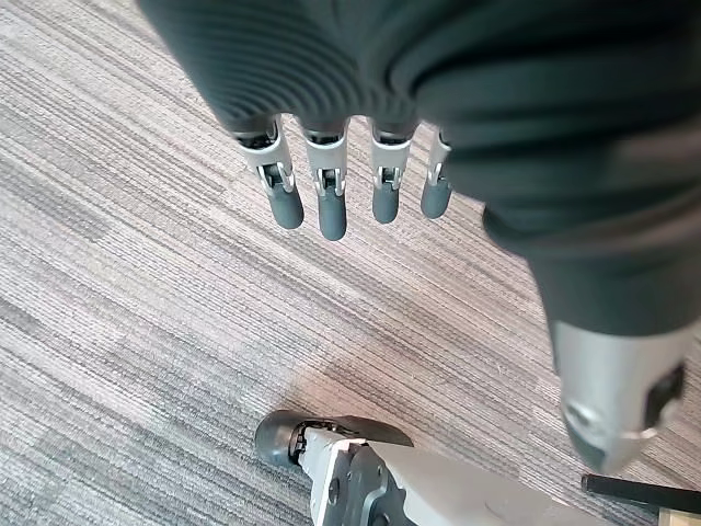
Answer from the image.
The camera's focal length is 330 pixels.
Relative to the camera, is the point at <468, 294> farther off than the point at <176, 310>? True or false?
true
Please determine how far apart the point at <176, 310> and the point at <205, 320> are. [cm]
3.8
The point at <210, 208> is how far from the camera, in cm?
47.0
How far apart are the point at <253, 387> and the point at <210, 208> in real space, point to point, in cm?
25.4
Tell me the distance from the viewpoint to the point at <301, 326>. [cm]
45.0
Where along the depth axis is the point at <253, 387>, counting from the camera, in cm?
42.3
